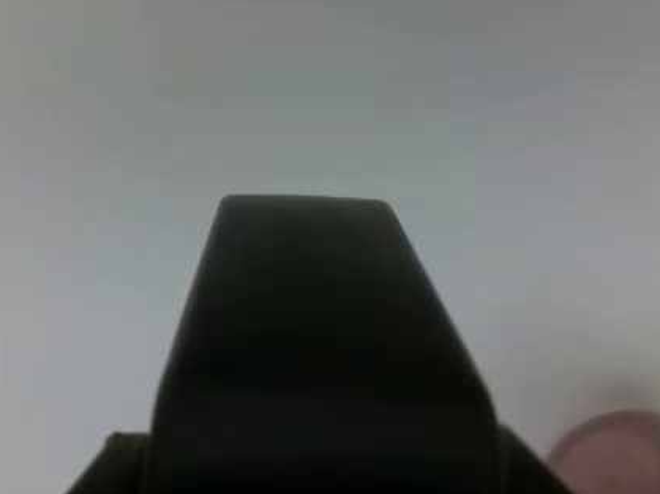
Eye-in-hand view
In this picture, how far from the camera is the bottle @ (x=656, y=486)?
11.0 in.
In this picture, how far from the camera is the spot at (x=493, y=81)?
11.0 in.
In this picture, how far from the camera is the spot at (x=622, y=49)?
11.1 in.
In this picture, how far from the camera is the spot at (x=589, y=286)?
11.6 in.
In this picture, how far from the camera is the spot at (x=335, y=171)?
11.1 in.
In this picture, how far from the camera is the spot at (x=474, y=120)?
11.1 in.
